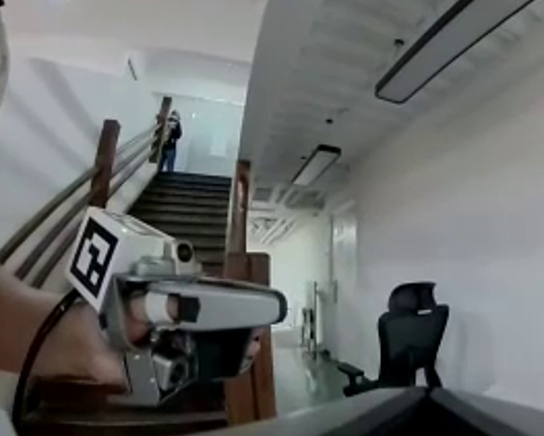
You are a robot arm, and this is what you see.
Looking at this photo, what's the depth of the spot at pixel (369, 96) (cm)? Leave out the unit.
241.7
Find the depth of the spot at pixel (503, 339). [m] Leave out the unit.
1.235
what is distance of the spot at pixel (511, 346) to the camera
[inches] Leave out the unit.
46.2
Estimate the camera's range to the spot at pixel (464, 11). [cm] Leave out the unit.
104.6
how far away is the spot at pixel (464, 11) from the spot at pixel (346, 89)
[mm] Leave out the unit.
1359
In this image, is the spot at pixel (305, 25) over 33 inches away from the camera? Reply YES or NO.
YES
